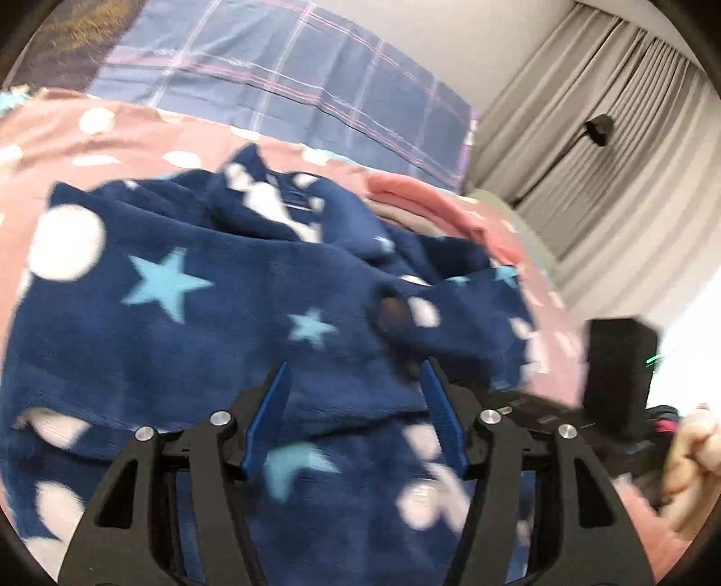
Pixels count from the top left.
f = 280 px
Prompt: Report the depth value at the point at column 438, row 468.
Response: The camera is 15.1 centimeters from the point at column 438, row 468.

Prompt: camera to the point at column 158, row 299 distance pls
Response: Roughly 13.7 centimeters.

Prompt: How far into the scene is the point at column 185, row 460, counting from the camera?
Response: About 5.8 centimeters.

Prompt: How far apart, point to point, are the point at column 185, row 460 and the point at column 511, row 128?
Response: approx 176.0 centimeters

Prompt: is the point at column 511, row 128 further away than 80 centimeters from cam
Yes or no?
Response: yes

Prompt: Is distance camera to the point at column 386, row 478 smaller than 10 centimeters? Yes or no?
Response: no

